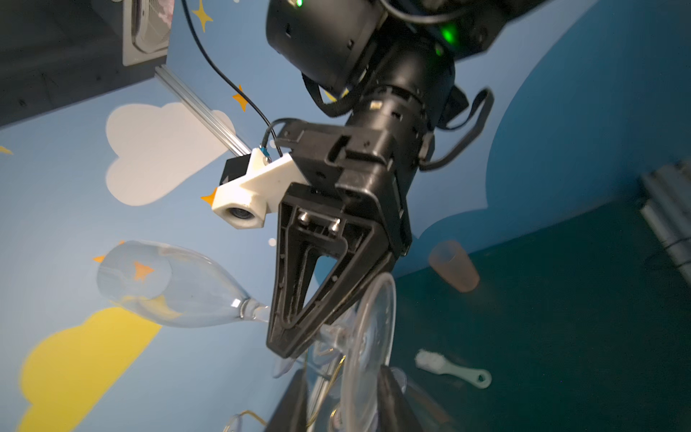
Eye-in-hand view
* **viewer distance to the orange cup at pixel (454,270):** 0.585 metres
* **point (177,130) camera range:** 0.677 metres
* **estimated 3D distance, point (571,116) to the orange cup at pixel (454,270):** 0.355 metres
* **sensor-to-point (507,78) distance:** 0.458 metres
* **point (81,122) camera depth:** 0.544 metres
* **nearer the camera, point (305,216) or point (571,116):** Point (305,216)
